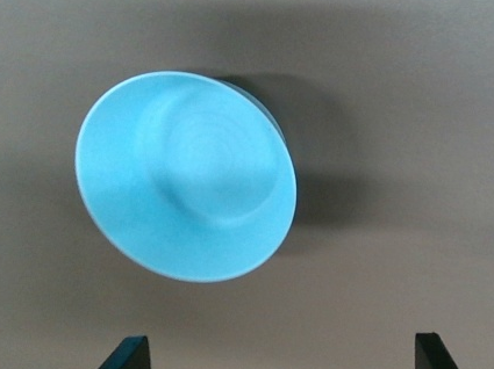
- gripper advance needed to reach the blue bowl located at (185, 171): 13.0 centimetres.
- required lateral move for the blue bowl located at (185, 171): Left.
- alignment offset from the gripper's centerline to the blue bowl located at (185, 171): Left 6.9 centimetres, then up 5.2 centimetres.
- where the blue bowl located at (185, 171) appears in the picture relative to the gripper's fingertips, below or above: Above.
